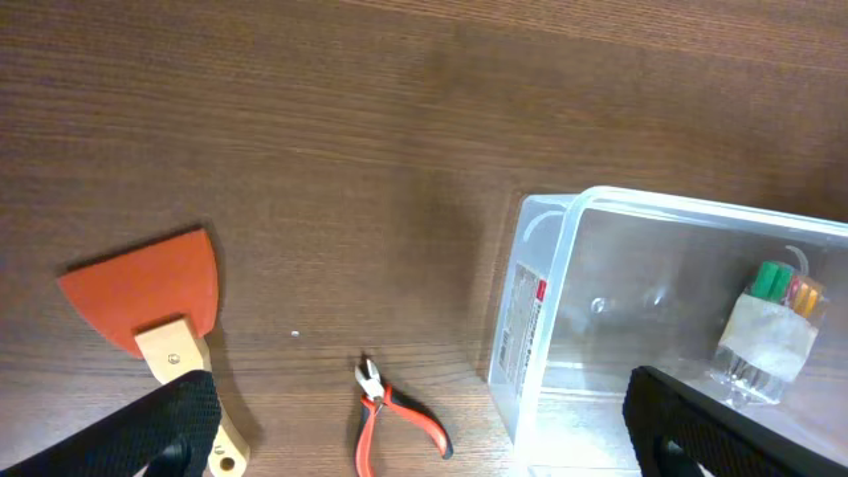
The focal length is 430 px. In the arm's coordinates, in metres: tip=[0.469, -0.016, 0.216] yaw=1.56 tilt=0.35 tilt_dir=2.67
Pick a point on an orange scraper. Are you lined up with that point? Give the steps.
Orange scraper: pixel (142, 296)
Where the gripper would land: (373, 241)
Gap right in the picture ~ -0.157 m
Gap up in the picture ~ -0.035 m
Picture right, in the arm's axes = (cos(yaw), sin(yaw)) = (cos(1.56), sin(1.56)) = (0.011, 1.000)
Picture up, in the arm's axes = (-sin(yaw), cos(yaw)) = (-1.000, 0.011)
Move = gap right * picture right + gap up * picture up = -0.157 * (0.011, 1.000) + (-0.035) * (-1.000, 0.011) = (0.033, -0.157) m
New position = tip + move = (0.469, -0.016) + (0.033, -0.157) = (0.502, -0.173) m
Distance to move = sqrt(0.033**2 + (-0.157)**2) = 0.160 m
Lined up (within 0.02 m)? 0.160 >= 0.02, so no
